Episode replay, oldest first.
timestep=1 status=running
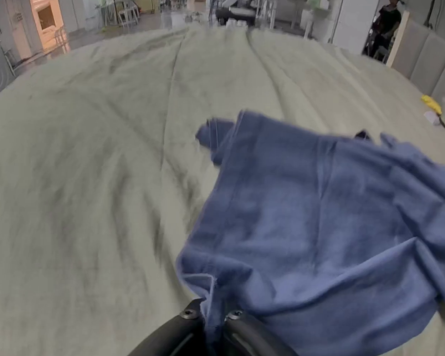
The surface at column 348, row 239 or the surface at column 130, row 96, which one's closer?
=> The surface at column 348, row 239
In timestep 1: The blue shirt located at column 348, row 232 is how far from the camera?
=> About 5.6 inches
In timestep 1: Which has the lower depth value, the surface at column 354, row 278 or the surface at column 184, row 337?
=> The surface at column 184, row 337
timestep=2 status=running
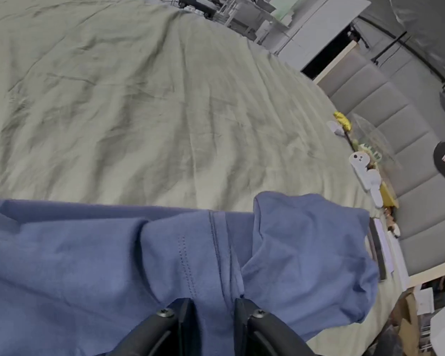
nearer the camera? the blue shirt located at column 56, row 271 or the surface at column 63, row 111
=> The blue shirt located at column 56, row 271
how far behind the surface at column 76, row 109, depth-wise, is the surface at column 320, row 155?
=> About 10.6 inches
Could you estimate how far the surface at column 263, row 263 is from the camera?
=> About 5.8 inches
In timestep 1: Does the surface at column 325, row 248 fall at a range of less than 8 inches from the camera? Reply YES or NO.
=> YES
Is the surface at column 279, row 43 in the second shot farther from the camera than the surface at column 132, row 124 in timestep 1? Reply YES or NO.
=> YES
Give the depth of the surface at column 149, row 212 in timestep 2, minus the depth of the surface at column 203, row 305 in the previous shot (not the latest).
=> 1.9 inches
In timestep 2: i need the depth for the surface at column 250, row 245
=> About 6.3 inches
